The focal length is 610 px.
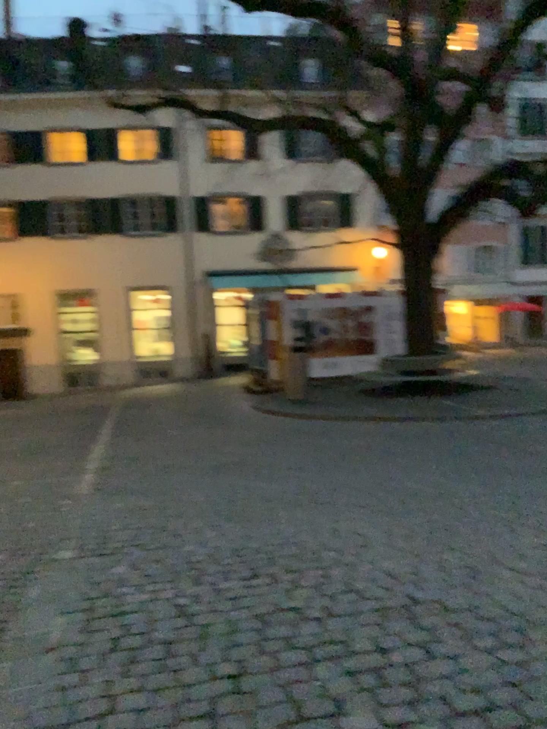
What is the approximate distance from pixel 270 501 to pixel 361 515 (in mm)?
817

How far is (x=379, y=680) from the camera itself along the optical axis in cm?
238

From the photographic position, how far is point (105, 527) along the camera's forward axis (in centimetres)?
453

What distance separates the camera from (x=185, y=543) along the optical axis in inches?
161

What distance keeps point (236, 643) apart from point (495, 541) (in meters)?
1.96

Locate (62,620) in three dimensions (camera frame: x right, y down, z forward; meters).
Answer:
(-1.05, 1.33, 3.06)

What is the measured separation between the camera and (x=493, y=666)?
96.5 inches

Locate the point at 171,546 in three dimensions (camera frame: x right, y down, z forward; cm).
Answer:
(-67, 127, 405)

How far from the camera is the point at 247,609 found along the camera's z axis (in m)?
3.06

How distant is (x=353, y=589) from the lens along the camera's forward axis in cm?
324

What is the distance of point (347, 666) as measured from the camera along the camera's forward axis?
2492 millimetres

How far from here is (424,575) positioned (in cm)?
339

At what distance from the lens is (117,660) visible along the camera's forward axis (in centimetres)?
265

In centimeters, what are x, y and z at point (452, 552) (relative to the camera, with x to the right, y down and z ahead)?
(110, 119, 371)
